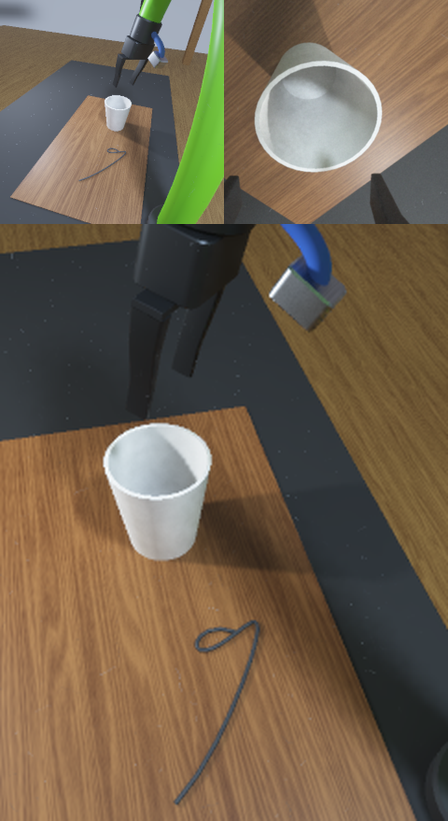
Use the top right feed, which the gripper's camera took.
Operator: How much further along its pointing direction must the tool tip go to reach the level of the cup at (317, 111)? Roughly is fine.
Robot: 13cm
